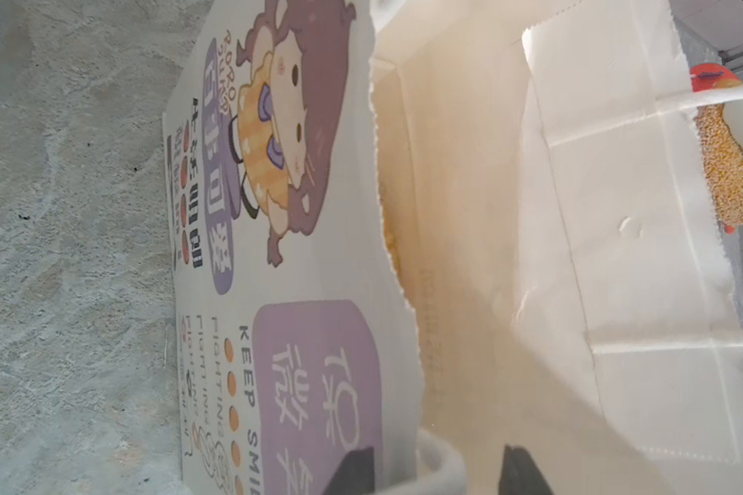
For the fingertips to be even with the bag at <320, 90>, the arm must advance 0.050 m.
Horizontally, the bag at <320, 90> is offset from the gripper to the left.
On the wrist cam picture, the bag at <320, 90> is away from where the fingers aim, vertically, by 0.053 m up.
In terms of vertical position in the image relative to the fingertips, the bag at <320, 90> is further up.
